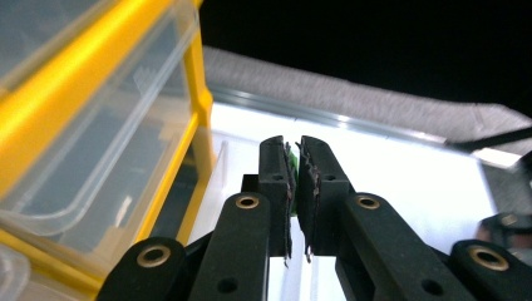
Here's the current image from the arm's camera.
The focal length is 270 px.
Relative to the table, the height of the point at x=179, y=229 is 0.7 in.
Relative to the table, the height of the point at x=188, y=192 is 0.8 in.
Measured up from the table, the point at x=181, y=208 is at 0.7 in.
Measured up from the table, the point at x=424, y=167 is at 0.0 in.
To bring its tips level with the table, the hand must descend 6.8 in.
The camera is 10.5 in above the table.
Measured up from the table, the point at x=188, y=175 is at 1.0 in.
